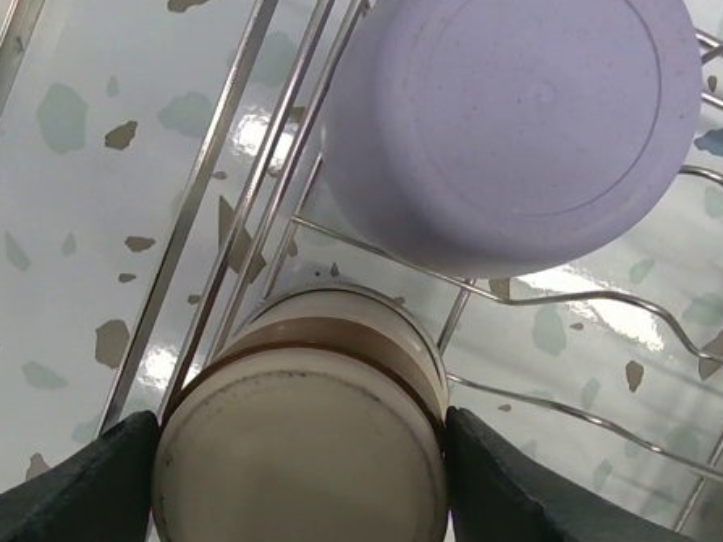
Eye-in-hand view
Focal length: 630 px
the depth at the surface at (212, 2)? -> Approximately 8.8 inches.
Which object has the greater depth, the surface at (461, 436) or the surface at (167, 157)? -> The surface at (167, 157) lies farther out.
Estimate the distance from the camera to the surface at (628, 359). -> Estimated at 9.7 inches.
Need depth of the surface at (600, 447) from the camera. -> It's roughly 9.8 inches from the lens.
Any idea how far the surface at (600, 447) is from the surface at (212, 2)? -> Roughly 8.7 inches.
